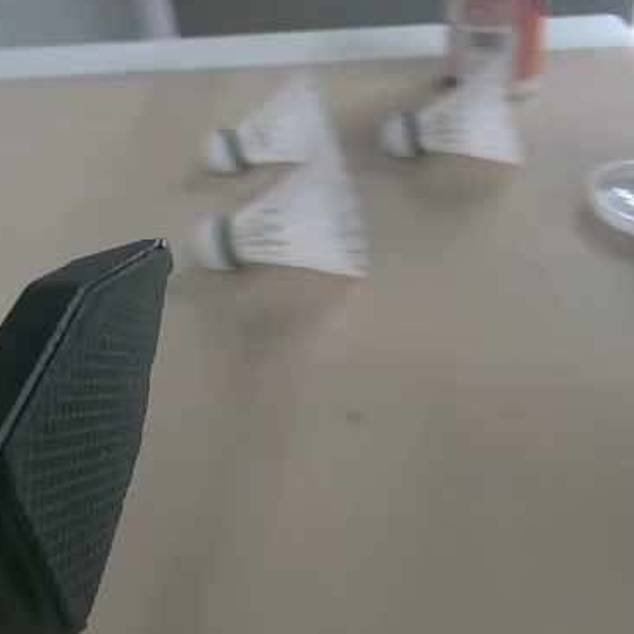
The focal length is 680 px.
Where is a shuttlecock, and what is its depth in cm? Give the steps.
Pixel: (286, 131)
Endpoints: (204, 146), (325, 111)
Apparent span = sqrt((325 - 204)**2 + (146 - 111)**2) = 126 px
Actual span ~ 7.5 cm
Depth = focal length * actual span / apparent span = 680 * 7.5 / 126 = 40.5 cm
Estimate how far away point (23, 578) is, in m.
0.061
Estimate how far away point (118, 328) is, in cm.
7.9
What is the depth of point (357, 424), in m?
0.246
